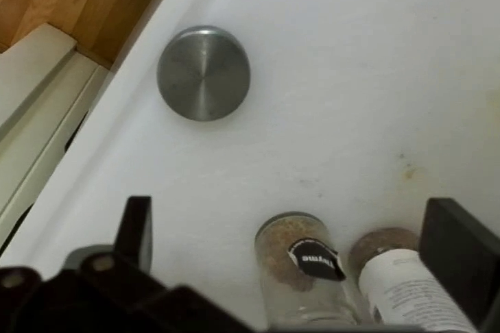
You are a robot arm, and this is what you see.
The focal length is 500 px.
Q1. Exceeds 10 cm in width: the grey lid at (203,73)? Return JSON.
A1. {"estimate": false}

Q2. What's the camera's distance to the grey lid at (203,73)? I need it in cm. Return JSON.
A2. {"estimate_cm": 23}

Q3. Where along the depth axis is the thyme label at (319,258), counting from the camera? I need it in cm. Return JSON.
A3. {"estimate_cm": 24}

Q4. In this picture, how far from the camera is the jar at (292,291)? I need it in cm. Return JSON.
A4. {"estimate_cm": 21}

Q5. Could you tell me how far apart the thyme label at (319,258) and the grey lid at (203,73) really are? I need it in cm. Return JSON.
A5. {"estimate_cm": 10}

